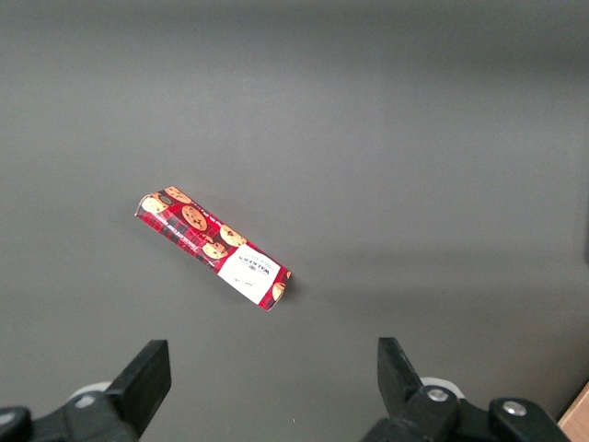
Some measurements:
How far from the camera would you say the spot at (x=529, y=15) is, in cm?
Approx. 49.3 cm

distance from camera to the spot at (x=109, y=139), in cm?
Approx. 52.9 cm

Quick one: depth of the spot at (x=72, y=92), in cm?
Approx. 51.8 cm

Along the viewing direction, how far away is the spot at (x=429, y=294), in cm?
Approx. 57.0 cm

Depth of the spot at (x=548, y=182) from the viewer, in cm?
Approx. 54.0 cm

